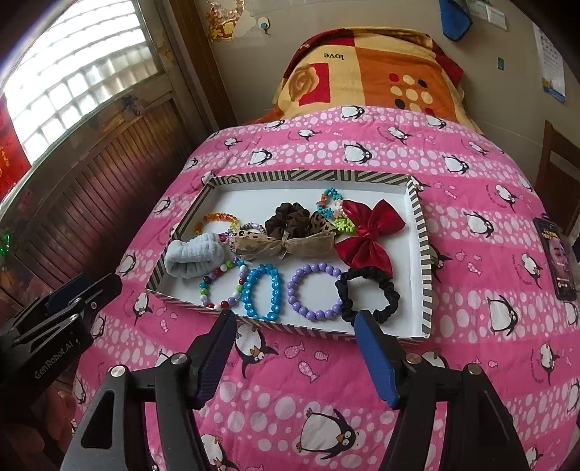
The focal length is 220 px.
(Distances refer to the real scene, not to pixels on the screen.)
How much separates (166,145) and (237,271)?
1.791 ft

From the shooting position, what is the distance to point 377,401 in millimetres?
163

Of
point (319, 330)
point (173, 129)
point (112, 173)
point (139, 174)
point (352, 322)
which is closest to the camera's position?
point (319, 330)

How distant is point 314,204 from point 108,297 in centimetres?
27.9

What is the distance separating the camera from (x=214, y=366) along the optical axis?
0.267ft

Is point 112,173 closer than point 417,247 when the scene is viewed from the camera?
No

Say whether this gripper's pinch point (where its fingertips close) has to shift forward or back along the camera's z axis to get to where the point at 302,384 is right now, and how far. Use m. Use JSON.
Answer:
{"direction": "forward", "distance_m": 0.059}

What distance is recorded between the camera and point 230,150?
0.460 m

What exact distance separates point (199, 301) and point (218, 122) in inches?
28.81

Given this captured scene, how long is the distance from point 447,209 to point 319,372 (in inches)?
11.27

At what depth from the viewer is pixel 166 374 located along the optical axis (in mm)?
63

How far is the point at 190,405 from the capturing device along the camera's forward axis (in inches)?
2.29

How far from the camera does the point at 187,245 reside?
0.269 m

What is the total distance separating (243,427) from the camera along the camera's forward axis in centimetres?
16.9

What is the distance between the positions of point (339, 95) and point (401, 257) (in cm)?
43.2

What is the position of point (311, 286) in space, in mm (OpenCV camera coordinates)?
(22, 32, 244)

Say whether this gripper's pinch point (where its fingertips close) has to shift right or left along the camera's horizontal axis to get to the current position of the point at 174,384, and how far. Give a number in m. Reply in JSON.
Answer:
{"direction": "left", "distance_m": 0.041}

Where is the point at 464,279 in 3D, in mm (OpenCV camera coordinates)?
(206, 26, 208)

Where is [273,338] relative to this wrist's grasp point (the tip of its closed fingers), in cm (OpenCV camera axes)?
(-2.0, 4.7, 9.1)

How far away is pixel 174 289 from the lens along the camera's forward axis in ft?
0.917

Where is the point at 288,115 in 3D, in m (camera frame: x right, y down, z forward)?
(-0.011, -0.395, 0.531)

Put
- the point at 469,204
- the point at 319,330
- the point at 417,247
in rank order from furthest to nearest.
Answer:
the point at 469,204 > the point at 417,247 > the point at 319,330

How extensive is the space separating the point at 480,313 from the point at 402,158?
29.0cm

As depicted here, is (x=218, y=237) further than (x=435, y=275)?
Yes

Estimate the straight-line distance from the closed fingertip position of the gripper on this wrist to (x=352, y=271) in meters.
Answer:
0.112

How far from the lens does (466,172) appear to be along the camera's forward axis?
0.949ft

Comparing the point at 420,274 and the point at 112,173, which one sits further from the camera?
the point at 112,173
